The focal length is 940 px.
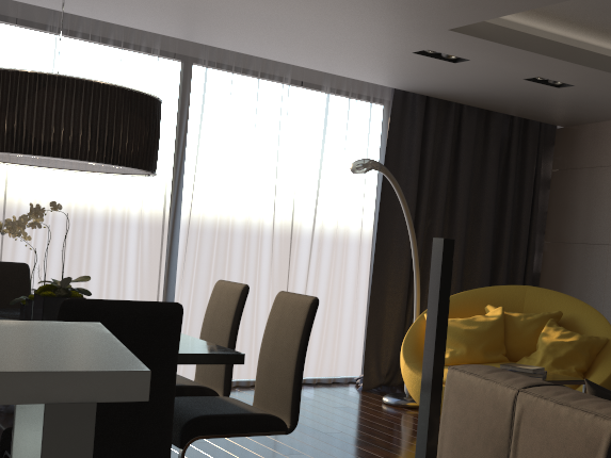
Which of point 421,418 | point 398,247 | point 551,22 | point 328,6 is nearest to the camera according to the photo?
point 421,418

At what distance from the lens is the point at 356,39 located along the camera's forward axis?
6.06 metres

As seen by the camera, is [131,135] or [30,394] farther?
[131,135]

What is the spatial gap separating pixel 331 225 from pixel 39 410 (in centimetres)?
619

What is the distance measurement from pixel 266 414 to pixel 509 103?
473 centimetres

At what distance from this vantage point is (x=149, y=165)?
3.91 meters

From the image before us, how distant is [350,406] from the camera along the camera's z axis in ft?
22.9

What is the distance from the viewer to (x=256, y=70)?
7.55 m

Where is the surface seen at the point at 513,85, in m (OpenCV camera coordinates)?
(1.56, -1.08, 6.97)

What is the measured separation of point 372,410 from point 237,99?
260 cm

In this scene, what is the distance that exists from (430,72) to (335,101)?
1332 millimetres

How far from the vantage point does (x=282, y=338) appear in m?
4.07

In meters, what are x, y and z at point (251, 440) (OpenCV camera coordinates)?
(-0.32, 1.25, 5.60)

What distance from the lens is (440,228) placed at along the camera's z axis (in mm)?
8157

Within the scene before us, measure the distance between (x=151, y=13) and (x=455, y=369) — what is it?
303 centimetres

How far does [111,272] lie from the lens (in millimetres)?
7019

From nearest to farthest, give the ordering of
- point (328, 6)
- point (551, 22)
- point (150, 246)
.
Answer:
1. point (328, 6)
2. point (551, 22)
3. point (150, 246)

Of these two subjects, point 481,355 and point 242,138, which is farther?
point 242,138

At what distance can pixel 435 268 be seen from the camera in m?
4.77

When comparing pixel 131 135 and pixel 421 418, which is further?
pixel 421 418

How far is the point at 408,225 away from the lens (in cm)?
698

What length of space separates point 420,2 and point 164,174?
9.33 feet

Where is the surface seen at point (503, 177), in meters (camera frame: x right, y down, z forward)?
(1.84, -0.49, 8.63)
